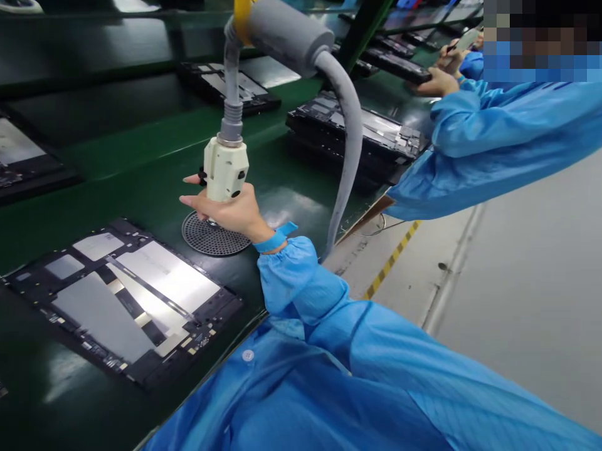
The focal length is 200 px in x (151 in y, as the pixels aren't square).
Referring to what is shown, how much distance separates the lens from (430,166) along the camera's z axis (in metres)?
0.861

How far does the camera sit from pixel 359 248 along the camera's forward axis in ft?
4.445

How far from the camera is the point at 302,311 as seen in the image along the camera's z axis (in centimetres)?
30.3

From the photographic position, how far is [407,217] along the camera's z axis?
3.446 feet

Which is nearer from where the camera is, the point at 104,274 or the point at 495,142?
the point at 104,274

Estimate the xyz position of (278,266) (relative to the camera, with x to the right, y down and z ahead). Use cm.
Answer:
(-3.2, 7.4, 27.2)

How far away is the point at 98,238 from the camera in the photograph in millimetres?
237

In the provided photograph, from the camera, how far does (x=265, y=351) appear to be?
1.181 feet

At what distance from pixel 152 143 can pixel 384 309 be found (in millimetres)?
538

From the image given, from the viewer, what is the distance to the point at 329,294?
0.287 meters

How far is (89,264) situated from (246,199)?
0.758ft

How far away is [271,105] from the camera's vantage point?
512 mm

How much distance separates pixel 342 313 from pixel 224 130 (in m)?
0.299

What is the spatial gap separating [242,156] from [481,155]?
0.901 meters

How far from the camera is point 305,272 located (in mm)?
270

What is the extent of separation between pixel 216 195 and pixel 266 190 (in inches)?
7.85

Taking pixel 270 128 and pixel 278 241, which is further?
pixel 270 128

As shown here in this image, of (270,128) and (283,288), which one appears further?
(270,128)

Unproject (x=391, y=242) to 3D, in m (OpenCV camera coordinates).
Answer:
(0.625, 0.154, 1.489)

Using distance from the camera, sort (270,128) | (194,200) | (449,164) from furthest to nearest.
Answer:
(449,164)
(270,128)
(194,200)

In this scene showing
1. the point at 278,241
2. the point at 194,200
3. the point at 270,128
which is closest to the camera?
the point at 194,200

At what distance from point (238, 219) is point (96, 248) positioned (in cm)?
20.2

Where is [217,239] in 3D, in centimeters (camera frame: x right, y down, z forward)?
(-13.8, 3.1, 31.1)
